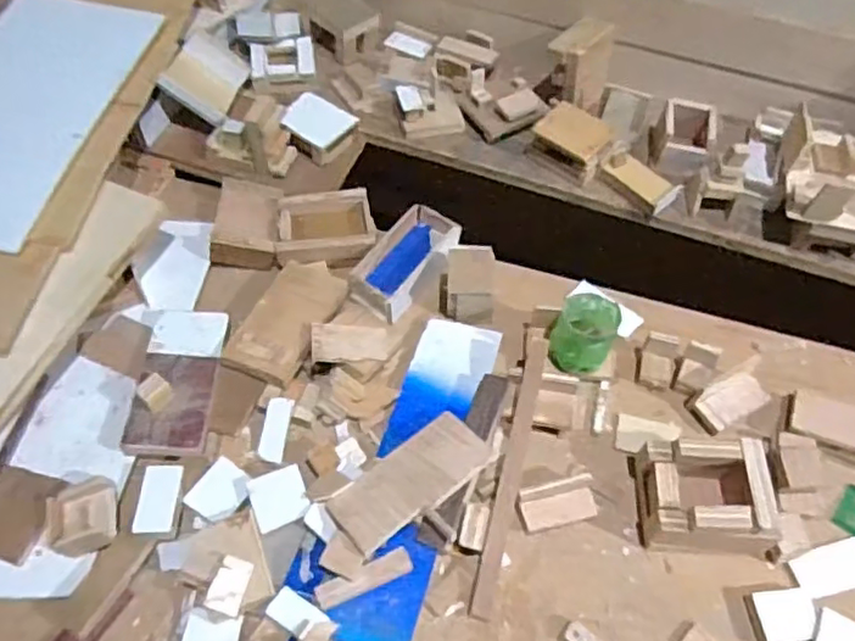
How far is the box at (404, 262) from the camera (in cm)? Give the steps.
Opposite edges: (444, 216), (379, 314)
Actual span: about 12.6 cm
Span in the image = sqrt((444 - 379)^2 + (314 - 216)^2) = 118 px
Focal length: about 700 px
Distance from the camera = focal length * actual span / span in the image = 700 * 12.6 / 118 = 74.7 cm
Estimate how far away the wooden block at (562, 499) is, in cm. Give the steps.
Opposite edges: (519, 513), (593, 494)
Actual span: about 6.6 cm
Span in the image = sqrt((593 - 519)^2 + (513 - 494)^2) = 76 px
Distance from the camera = focal length * actual span / span in the image = 700 * 6.6 / 76 = 60.8 cm
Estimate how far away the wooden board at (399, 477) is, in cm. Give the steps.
Opposite edges: (340, 530), (474, 432)
Actual span: about 14.0 cm
Span in the image = sqrt((474 - 340)^2 + (530 - 432)^2) = 166 px
Distance from the camera = focal length * actual span / span in the image = 700 * 14.0 / 166 = 59.0 cm
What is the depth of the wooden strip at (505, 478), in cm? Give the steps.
Opposite edges: (539, 334), (478, 618)
Actual span: about 25.5 cm
Span in the image = sqrt((539 - 478)^2 + (618 - 334)^2) = 290 px
Distance from the camera = focal length * actual span / span in the image = 700 * 25.5 / 290 = 61.6 cm
